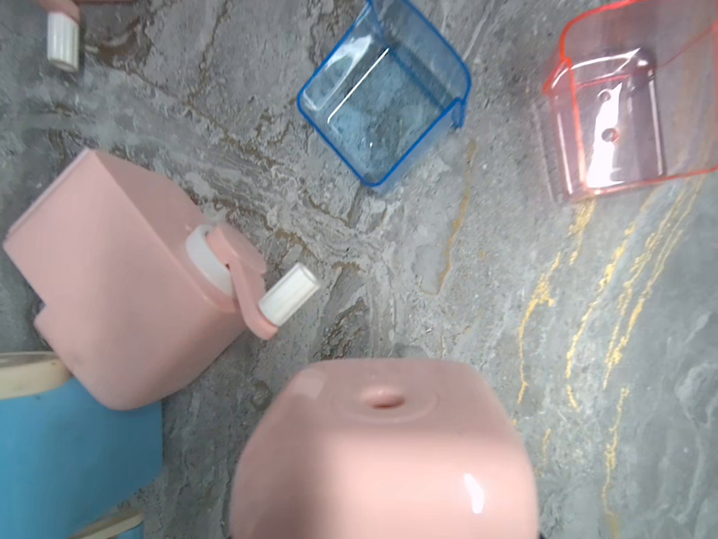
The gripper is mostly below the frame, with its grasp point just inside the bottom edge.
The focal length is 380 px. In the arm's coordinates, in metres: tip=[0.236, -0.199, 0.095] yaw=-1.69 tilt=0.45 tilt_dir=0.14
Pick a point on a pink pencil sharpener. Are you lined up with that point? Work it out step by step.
Pink pencil sharpener: at (383, 509)
Where the gripper would land: (389, 528)
Error right in the picture: about 0.003 m
Error up in the picture: about 0.023 m
Picture right, in the arm's axes = (cos(yaw), sin(yaw)) = (cos(-1.69), sin(-1.69)) = (-0.119, -0.993)
Picture up, in the arm's axes = (-sin(yaw), cos(yaw)) = (0.993, -0.119)
Move = error right * picture right + error up * picture up = 0.003 * (-0.119, -0.993) + 0.023 * (0.993, -0.119) = (0.022, -0.006) m
Goal = tip + move = (0.236, -0.199) + (0.022, -0.006) = (0.258, -0.205) m
Length of the move = sqrt(0.022^2 + (-0.006)^2) = 0.023 m
Lined up (within 0.02 m)? 0.023 >= 0.02, so no
